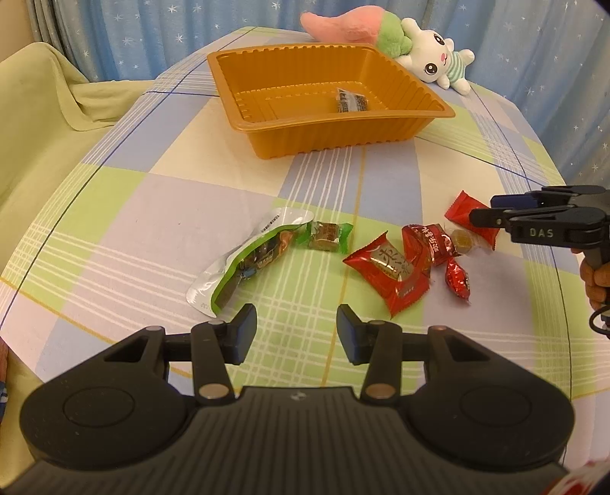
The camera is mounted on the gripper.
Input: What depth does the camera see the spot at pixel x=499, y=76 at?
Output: 55.9cm
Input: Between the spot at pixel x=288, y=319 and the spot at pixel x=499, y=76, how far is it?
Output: 86.9cm
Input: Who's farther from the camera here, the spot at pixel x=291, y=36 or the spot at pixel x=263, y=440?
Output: the spot at pixel x=291, y=36
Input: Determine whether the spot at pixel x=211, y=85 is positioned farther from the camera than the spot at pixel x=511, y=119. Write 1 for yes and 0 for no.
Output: 0
